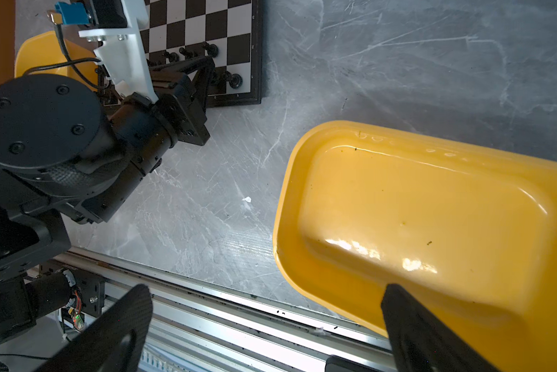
**in this photo, which way does the black pawn at [211, 48] have to slide to end up at the yellow tray at [485, 227]: right or left?**
Right.

**Does forward motion of 5 centimetres put the gripper's fingertips on the far side of the point level with the yellow tray at [485, 227]? Yes or no?**
No.

**In the image, should the black pawn at [211, 48] move up or down to reach the yellow tray at [485, 227]?**
Down.

